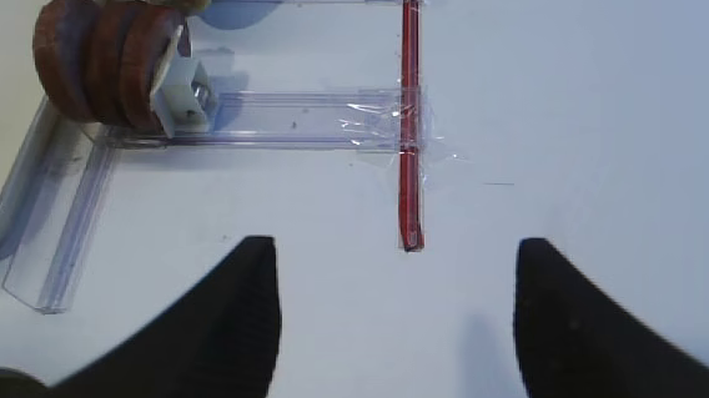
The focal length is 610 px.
remaining TCP advance to the upright meat patties at column 101, row 60 (inches)	6.4
side offset from the gripper to the upright meat patties at column 101, row 60 (inches; count left as positive)	+5.1
